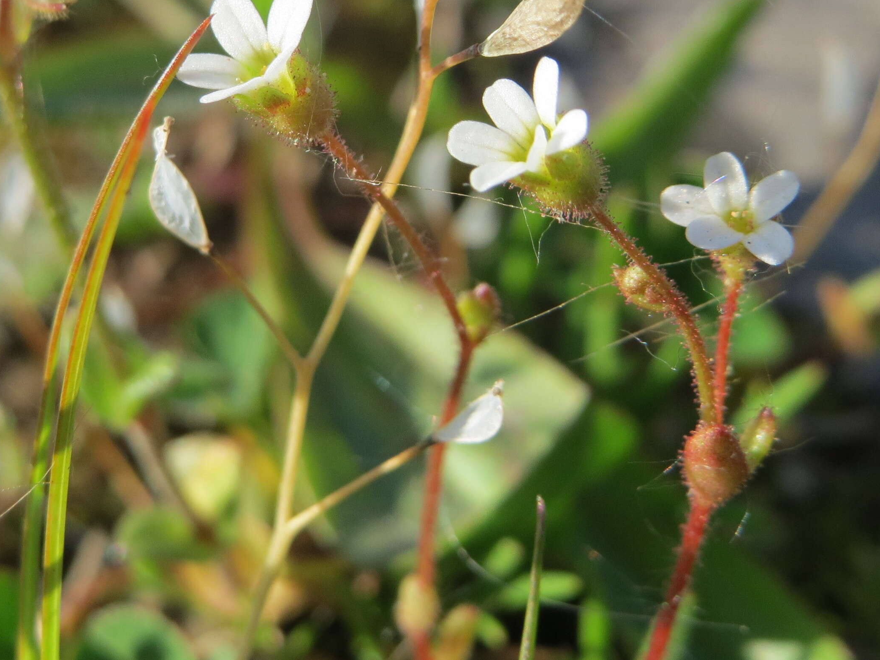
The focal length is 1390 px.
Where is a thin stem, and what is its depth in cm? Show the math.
Position in the image: (670, 309)
Edges: (597, 203), (716, 413)
Size in the image = sqrt((716 - 597)^2 + (413 - 203)^2) = 241 px
True size: about 1.0 cm
Distance = focal length * true size / size in the image = 1390 * 1.0 / 241 = 5.8 cm
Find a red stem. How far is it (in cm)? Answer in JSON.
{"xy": [725, 346], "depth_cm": 6.0}
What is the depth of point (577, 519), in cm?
8.9
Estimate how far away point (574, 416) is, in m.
0.08
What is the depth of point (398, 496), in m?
0.09
